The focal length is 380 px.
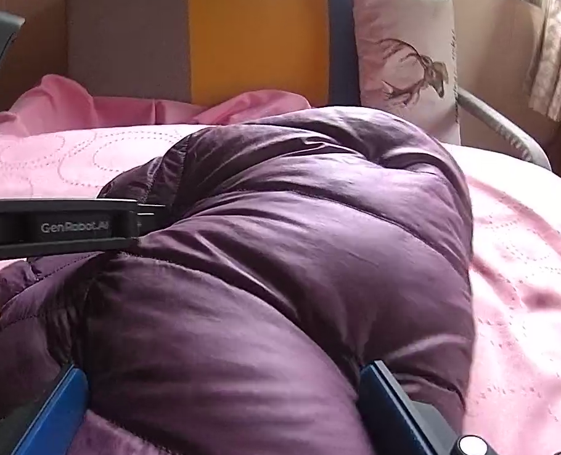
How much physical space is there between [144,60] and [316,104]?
0.512 metres

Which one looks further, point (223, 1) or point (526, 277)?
point (223, 1)

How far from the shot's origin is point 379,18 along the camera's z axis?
928 millimetres

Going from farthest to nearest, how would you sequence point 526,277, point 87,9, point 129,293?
point 87,9 → point 526,277 → point 129,293

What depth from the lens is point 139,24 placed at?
3.103 feet

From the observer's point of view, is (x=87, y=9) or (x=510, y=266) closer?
(x=510, y=266)

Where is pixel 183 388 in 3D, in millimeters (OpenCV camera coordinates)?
(-25, 43, 94)

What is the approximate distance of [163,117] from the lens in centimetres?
102.3

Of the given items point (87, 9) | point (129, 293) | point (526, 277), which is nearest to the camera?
point (129, 293)

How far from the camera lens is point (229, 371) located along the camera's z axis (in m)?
0.098

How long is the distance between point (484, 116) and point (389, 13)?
15.60 inches

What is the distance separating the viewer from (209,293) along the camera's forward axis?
0.380 feet

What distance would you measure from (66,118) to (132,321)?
3.316 ft

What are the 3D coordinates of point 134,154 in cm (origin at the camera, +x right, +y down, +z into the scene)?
(-17.3, -9.1, 43.5)

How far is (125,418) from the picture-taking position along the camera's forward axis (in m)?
0.092

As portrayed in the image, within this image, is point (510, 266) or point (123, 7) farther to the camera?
point (123, 7)

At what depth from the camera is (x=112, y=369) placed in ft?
0.331

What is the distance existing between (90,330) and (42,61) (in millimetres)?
1485

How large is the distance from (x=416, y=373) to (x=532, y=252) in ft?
0.979

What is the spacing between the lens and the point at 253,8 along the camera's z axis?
967 mm

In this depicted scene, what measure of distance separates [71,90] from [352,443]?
3.672ft

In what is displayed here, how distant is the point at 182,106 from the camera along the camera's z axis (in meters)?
1.047

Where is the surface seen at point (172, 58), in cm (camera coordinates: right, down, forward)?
(-28.8, -48.9, 99.5)
